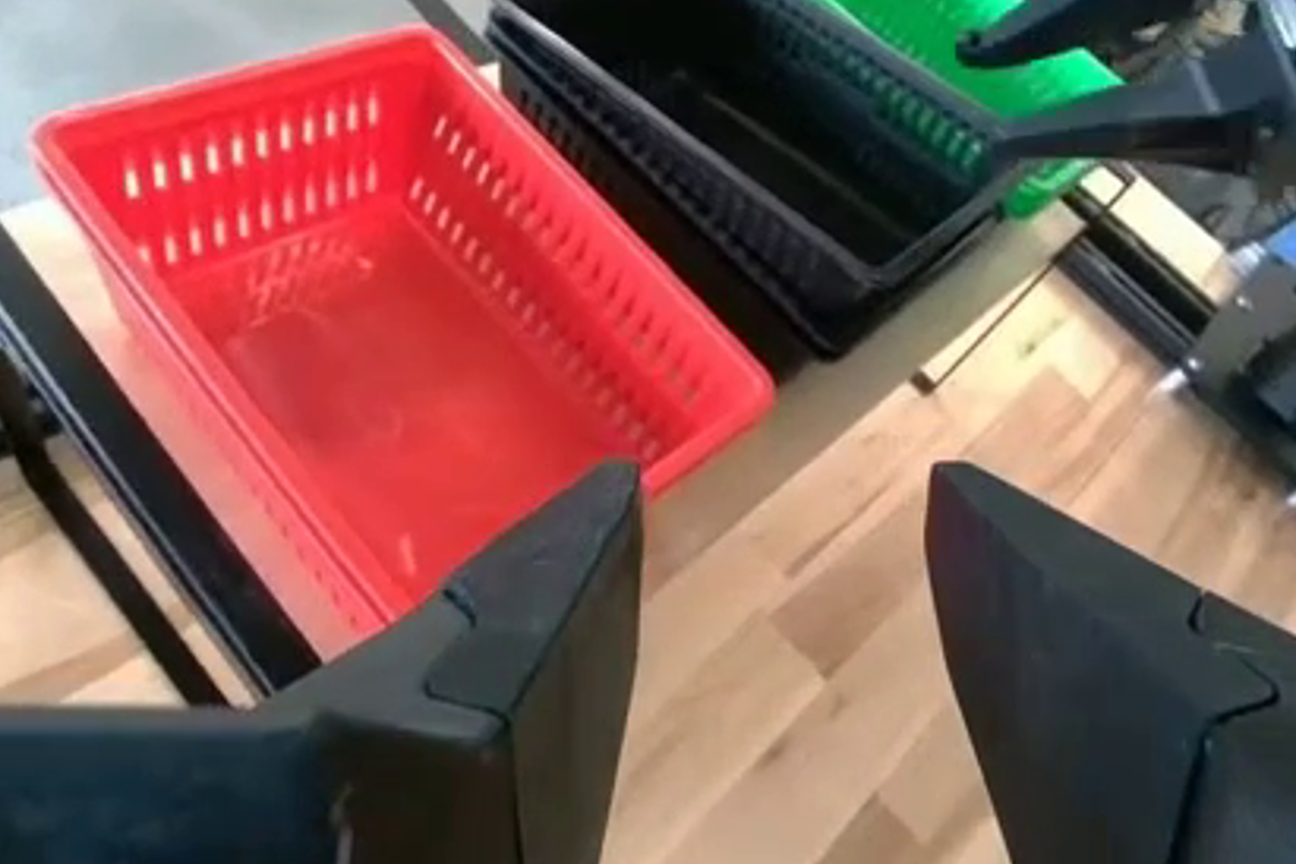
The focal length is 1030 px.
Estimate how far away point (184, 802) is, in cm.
3.4
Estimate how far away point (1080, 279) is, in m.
0.732
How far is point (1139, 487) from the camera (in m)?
0.622
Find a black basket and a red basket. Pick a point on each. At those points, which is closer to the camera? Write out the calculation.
Black basket: pixel (783, 124), depth ≈ 41.9 cm
Red basket: pixel (427, 338), depth ≈ 31.0 cm
Compare the depths: 31.0 < 41.9
Answer: red basket
